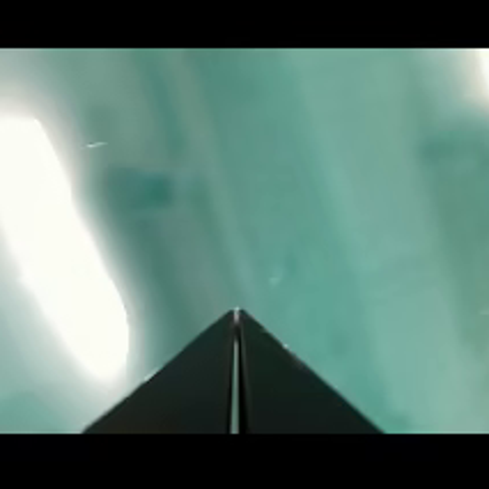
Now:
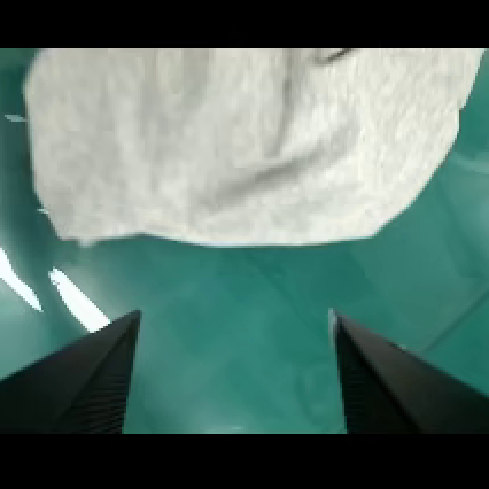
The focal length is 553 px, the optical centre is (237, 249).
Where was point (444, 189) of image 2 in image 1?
out of view
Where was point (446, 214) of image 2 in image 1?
out of view
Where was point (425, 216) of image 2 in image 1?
out of view
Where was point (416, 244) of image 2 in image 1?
out of view
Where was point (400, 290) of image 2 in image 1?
out of view
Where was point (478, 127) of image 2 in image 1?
out of view
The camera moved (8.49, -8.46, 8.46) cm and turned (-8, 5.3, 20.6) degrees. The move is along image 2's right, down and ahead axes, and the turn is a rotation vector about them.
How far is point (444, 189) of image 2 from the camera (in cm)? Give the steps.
In image 1: out of view, so can't triangulate
Estimated depth ≈ 44.2 cm
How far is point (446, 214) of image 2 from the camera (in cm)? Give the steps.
In image 1: out of view, so can't triangulate
Estimated depth ≈ 44.7 cm
